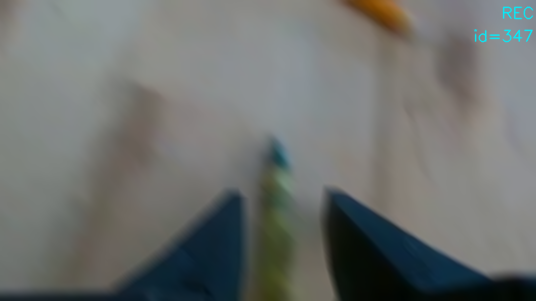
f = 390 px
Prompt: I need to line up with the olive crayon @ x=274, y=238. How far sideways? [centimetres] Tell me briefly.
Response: It's 0.2 centimeters to the left.

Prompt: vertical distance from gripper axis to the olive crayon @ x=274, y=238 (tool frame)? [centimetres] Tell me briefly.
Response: Estimate: 0.9 centimeters down.

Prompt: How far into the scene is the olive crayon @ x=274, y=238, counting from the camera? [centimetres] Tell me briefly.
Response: I'd say 11.0 centimeters.

